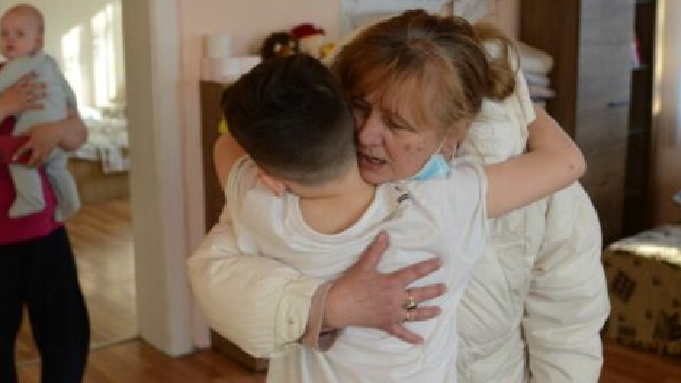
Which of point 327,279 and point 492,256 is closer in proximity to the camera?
point 327,279

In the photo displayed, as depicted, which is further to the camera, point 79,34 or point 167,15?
point 79,34

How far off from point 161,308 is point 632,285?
1.91 meters

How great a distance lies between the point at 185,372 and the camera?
11.5 ft

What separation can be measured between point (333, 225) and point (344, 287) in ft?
0.28

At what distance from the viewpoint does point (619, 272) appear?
12.7ft

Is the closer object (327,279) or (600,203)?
(327,279)

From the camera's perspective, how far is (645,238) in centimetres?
393

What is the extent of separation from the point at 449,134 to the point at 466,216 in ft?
0.35

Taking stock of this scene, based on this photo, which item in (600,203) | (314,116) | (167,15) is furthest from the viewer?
(600,203)

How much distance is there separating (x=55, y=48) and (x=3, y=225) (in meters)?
5.25

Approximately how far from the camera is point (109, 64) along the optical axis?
7.74 meters

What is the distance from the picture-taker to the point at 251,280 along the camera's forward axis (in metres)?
1.08

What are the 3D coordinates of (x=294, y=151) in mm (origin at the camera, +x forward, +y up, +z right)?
(1016, 44, -52)

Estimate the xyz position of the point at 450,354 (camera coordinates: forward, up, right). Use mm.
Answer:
(1212, -214, 144)

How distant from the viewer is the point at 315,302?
106 centimetres

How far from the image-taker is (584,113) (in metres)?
4.46

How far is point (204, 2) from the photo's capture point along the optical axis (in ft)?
11.4

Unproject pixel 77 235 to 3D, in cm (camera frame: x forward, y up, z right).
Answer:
(556, -27, -162)

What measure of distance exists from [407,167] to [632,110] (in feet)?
13.3

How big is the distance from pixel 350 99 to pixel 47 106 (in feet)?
5.42

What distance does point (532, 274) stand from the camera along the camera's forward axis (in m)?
1.41

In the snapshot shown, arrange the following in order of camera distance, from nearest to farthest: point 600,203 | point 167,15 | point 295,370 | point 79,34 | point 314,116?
point 314,116
point 295,370
point 167,15
point 600,203
point 79,34
